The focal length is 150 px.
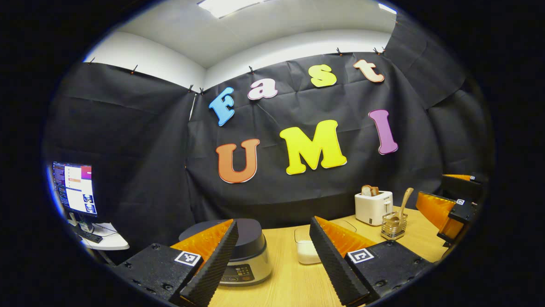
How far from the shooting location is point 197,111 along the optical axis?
3.756 feet

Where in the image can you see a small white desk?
(109, 240)

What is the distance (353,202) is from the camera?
653 mm

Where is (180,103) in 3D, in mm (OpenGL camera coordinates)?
(-803, 508, -1032)

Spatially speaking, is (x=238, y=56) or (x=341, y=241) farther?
(x=238, y=56)

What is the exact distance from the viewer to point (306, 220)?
0.704 metres

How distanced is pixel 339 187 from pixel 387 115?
0.561 meters

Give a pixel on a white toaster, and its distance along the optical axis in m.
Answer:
(373, 207), 0.451 m

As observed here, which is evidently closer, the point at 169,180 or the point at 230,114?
the point at 169,180

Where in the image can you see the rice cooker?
(246,254)

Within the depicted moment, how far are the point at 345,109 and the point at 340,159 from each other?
1.106 ft

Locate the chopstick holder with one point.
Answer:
[393,225]

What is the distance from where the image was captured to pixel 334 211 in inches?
26.55

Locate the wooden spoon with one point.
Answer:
(405,198)

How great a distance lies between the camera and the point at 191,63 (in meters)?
1.652

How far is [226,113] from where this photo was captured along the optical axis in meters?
1.040

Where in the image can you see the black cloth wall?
(132, 142)

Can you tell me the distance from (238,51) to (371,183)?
2607 millimetres

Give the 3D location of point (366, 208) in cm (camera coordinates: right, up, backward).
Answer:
(40.5, -26.7, -49.8)

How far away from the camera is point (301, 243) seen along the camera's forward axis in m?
0.377

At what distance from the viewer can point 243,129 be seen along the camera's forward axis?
3.139 feet

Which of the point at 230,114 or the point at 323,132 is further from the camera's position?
the point at 230,114

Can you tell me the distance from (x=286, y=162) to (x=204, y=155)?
59.3 centimetres
